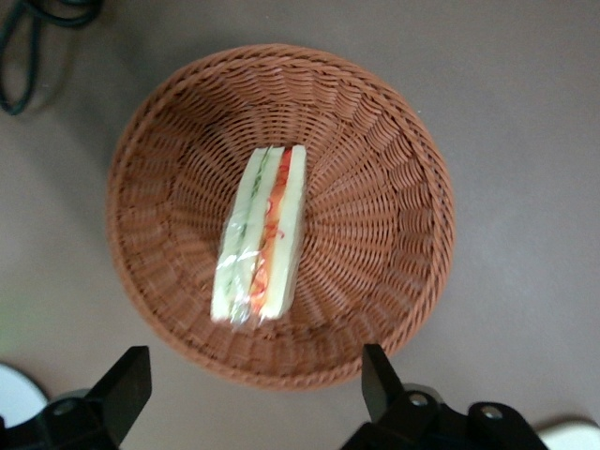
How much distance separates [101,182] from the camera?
0.365 metres

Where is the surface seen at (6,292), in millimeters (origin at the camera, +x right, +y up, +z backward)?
(-335, -71, -409)

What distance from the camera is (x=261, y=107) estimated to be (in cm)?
32.0

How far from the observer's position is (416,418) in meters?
0.096

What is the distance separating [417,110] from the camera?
316 mm

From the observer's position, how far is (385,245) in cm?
33.4

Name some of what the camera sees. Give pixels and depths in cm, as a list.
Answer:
- sandwich (262, 240): 26.1 cm

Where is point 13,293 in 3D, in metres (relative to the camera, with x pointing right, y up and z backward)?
(-0.326, -0.072, -0.408)

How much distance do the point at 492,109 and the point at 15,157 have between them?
46.0cm

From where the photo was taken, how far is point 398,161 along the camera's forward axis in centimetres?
30.2

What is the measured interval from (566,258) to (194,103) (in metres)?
0.357

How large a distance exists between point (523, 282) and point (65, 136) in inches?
18.35

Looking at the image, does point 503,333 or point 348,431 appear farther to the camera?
point 348,431

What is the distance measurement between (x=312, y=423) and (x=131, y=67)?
41.0 centimetres

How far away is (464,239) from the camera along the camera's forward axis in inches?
13.27

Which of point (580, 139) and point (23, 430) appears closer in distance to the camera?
point (23, 430)

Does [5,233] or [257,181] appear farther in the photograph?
[5,233]

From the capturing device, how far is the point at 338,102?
0.980ft
